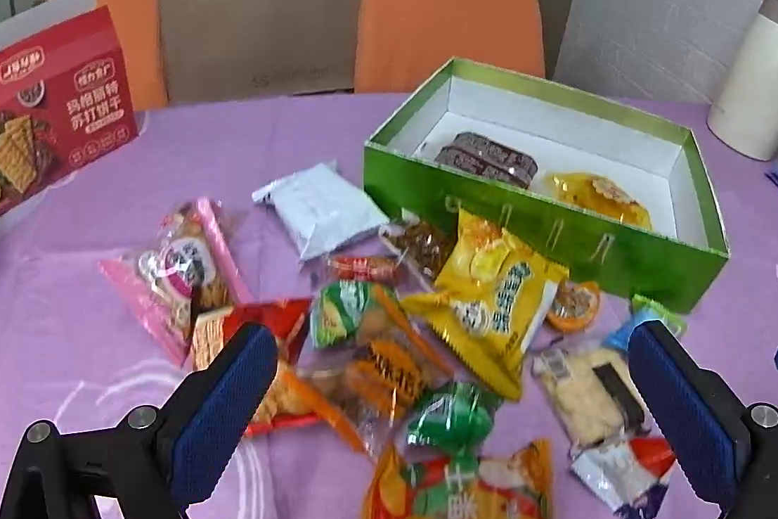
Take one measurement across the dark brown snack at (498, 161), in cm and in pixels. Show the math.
Real size ≈ 8.2 cm
Edges: (446, 145), (536, 173)
Apparent size = √((536 - 446)² + (173 - 145)²) = 94 px
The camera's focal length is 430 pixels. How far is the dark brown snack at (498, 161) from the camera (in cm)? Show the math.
Depth = focal length · real size / apparent size = 430 · 8.2 / 94 = 37.5 cm
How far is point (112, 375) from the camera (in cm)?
19.1
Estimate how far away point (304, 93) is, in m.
0.81
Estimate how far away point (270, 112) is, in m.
0.45
